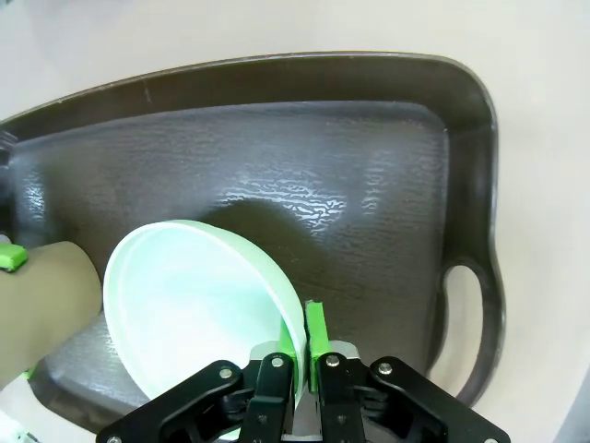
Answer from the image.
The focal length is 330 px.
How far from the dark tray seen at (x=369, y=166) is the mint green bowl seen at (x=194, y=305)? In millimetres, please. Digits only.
115

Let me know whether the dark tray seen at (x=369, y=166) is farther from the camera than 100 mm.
yes

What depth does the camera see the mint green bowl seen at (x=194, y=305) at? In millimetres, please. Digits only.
164

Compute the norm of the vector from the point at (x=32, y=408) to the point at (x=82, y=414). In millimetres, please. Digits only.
174

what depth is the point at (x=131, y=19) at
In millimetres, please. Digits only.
179

